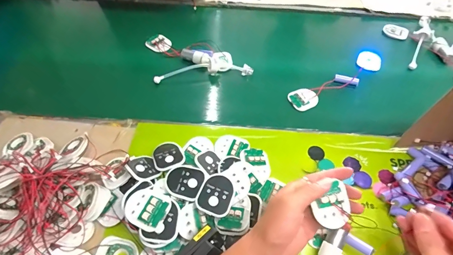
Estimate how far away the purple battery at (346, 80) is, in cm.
57.6
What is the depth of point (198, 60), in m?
0.592
